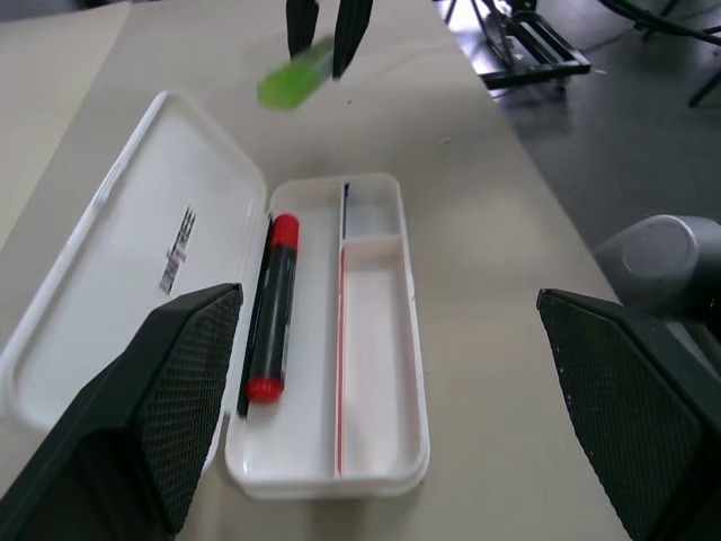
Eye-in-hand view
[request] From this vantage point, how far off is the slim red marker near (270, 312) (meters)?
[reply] 0.225 meters.
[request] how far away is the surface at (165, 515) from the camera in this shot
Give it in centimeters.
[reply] 6.5 centimeters.
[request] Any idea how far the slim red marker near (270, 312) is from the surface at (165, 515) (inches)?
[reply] 6.4 inches.
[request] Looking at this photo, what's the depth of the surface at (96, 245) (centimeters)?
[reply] 15.9 centimeters.
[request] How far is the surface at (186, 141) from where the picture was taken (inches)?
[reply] 8.5 inches.
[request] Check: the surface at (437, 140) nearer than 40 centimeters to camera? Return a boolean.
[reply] True
